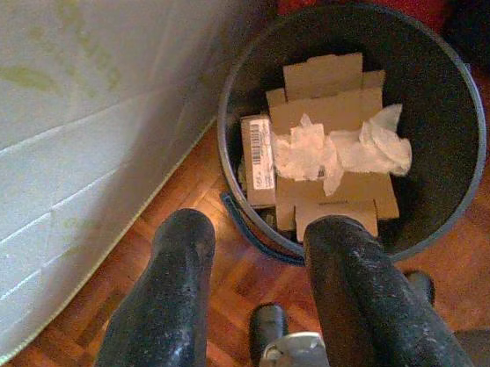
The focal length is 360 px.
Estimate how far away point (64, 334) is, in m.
0.638
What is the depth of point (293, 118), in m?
0.525
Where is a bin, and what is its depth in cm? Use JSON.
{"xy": [461, 113], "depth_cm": 41.3}
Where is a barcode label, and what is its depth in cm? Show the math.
Position in the image: (259, 158)
Edge pixels: (258, 120), (264, 189)
Size in pixels = √((264 - 258)² + (189 - 120)²) = 69 px
Physical size ≈ 9.7 cm
Distance = focal length × physical size / size in pixels = 360 × 9.7 / 69 = 50.6 cm
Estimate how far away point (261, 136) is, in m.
0.502
